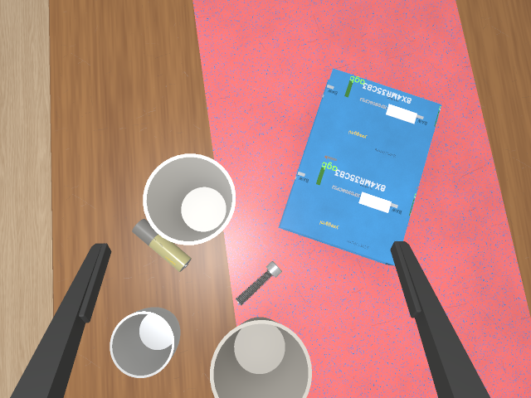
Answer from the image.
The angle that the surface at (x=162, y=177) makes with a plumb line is 8°.
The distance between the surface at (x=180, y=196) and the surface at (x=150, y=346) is 15 cm.
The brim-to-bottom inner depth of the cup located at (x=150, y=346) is 5 cm.
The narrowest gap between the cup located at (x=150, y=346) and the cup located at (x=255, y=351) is 4 cm.
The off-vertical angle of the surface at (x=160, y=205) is 8°.
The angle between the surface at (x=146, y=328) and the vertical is 90°.
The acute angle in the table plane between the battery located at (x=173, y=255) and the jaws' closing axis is 40°.
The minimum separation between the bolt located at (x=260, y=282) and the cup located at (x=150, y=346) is 6 cm.
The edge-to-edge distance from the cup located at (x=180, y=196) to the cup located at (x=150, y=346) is 7 cm.
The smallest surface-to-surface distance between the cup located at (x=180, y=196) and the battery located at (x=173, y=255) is 2 cm.
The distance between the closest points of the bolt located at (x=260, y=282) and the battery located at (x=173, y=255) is 6 cm.
